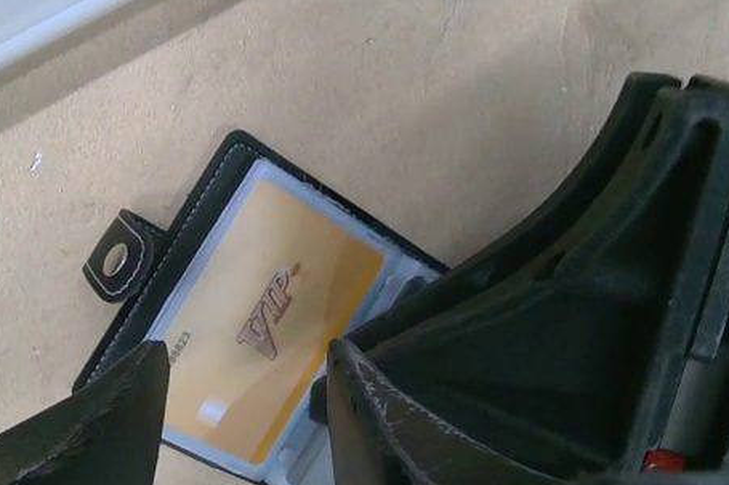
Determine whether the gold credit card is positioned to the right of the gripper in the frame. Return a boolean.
True

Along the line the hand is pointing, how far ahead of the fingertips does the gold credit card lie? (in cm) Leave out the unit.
5.5

